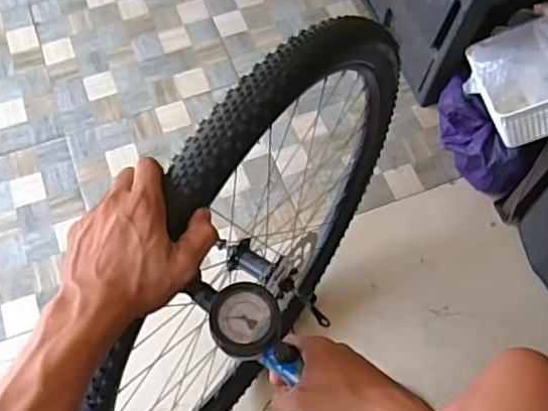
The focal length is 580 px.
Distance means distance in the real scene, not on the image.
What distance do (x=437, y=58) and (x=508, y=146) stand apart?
24.4cm

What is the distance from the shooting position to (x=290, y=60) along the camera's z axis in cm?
52.0

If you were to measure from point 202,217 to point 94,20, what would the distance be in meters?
1.127

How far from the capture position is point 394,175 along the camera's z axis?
47.93 inches

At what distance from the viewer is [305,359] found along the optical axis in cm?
50.9

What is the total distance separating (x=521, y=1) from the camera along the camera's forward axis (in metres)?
1.060

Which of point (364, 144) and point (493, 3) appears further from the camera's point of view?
point (493, 3)

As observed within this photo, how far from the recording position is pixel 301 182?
4.121 feet

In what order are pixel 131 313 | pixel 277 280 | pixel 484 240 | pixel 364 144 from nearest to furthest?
pixel 131 313
pixel 277 280
pixel 364 144
pixel 484 240

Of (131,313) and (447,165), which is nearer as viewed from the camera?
(131,313)

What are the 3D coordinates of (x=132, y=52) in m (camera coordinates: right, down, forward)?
(-0.329, -0.354, 1.379)

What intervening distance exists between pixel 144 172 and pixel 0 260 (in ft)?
2.706

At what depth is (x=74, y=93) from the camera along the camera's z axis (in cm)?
132.7

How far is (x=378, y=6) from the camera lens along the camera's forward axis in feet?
4.516

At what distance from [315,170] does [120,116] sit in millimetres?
447

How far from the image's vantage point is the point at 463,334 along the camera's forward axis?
1.085 metres

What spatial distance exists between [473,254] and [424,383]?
279 mm

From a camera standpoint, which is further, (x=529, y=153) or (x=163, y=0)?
(x=163, y=0)

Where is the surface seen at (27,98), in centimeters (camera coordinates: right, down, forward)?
(-55.1, -23.9, 132.1)

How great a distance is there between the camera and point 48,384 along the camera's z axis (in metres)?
0.362

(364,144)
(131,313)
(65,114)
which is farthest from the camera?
(65,114)

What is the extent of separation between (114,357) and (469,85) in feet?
2.680

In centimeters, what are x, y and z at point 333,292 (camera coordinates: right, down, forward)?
(11.4, 16.6, 110.0)
